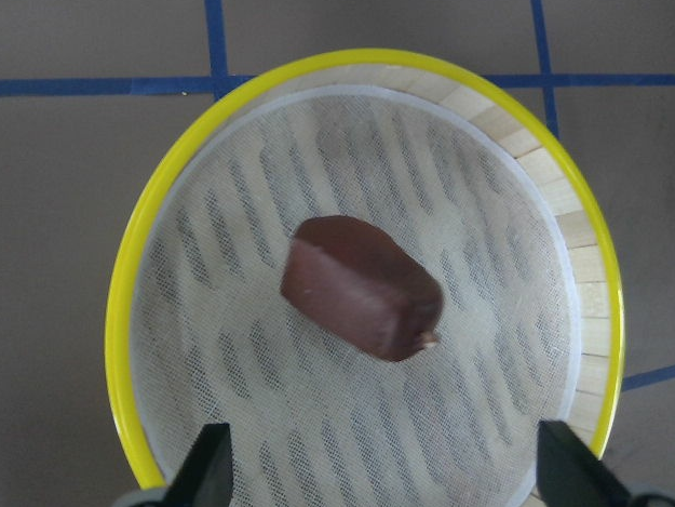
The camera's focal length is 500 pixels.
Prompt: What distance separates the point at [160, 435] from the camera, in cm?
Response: 20 centimeters

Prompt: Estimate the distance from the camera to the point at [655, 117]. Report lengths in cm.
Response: 40 centimeters

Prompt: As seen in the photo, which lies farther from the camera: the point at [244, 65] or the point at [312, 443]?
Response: The point at [244, 65]

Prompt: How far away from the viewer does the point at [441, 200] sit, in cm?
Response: 26 centimeters

